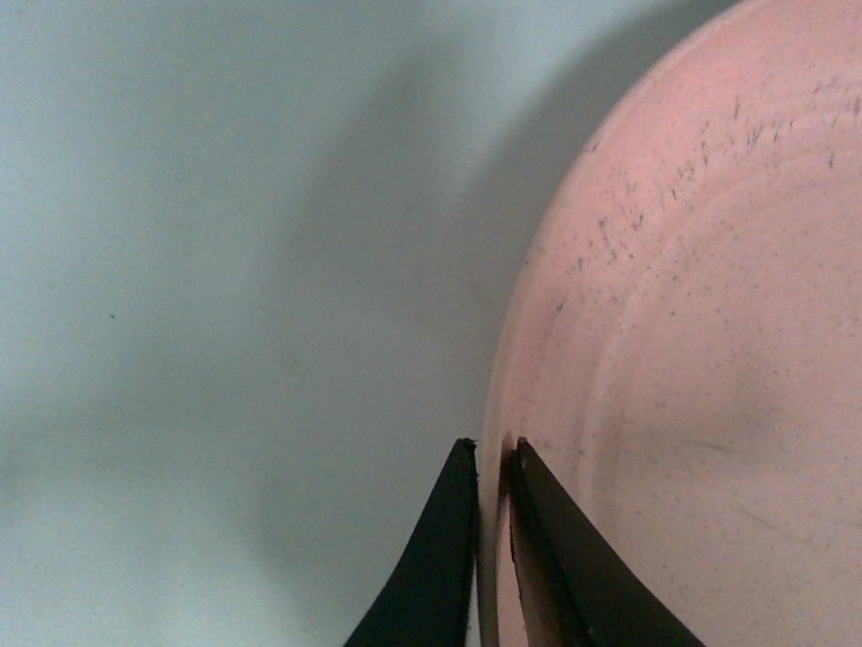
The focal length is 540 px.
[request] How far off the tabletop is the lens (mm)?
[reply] 113 mm.
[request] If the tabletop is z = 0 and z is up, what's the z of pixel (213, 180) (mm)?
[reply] 0 mm.
